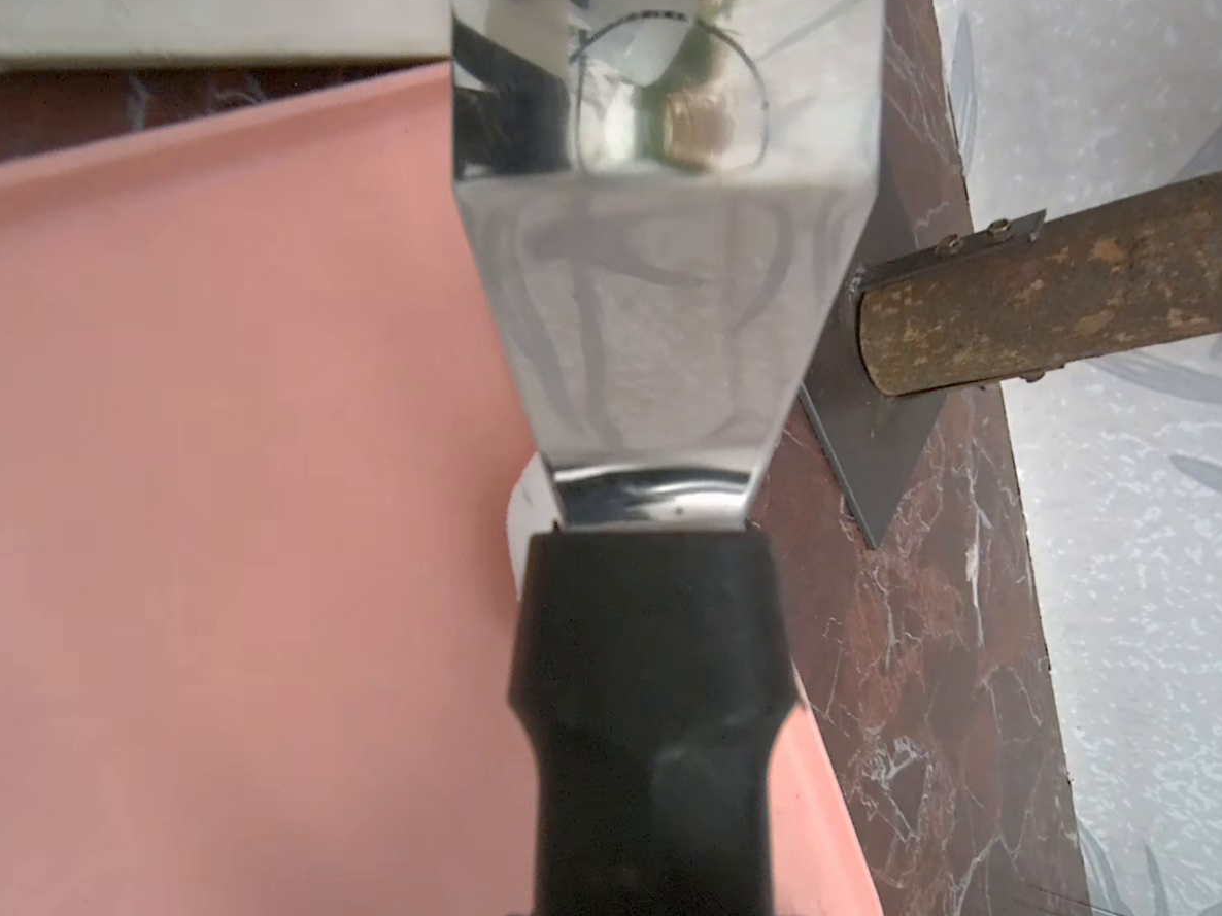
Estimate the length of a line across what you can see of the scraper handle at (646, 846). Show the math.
Physical size ≈ 2.5 cm
Endpoints: (538, 847), (769, 845)
Size in the image = √((769 - 538)² + (847 - 845)²) = 231 px
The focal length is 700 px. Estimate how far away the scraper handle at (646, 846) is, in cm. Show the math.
Depth = focal length · physical size / size in the image = 700 · 2.5 / 231 = 7.6 cm
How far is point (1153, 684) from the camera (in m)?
0.561
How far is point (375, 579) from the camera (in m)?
0.168
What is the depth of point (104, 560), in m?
0.131
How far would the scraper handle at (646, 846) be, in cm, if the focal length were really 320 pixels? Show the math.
Depth = focal length · physical size / size in the image = 320 · 2.5 / 231 = 3.5 cm
